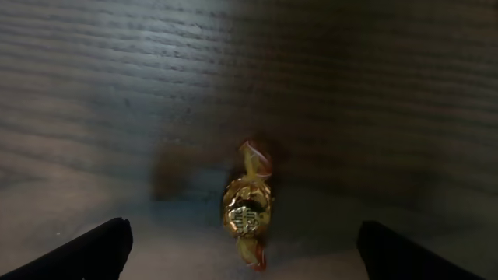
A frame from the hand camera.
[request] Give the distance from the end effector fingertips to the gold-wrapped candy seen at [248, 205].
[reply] Around 0.8 centimeters, I'd say.
